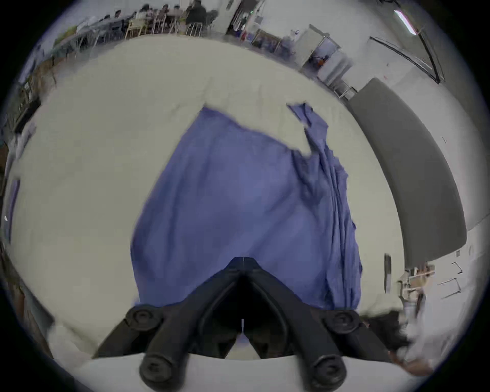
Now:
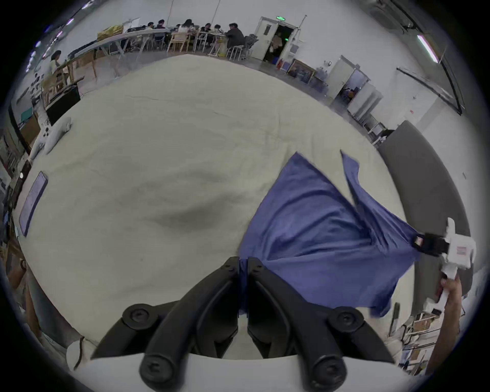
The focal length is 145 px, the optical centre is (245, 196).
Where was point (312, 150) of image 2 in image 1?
[261, 98]
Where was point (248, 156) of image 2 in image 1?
[184, 107]
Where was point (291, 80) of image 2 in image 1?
[255, 50]
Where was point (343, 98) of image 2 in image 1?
[312, 65]
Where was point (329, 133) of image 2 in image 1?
[286, 86]
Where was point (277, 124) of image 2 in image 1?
[222, 79]
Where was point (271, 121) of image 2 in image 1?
[216, 77]
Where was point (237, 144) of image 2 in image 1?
[174, 99]
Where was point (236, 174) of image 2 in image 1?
[169, 124]
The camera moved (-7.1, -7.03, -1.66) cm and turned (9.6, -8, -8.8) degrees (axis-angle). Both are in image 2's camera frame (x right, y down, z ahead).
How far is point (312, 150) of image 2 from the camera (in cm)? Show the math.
Same point in image 1: (261, 98)
Lens distortion: too large to triangulate
Depth ≈ 42.1 cm
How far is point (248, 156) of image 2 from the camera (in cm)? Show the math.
Same point in image 1: (184, 107)
Lens distortion: too large to triangulate
Depth ≈ 31.5 cm
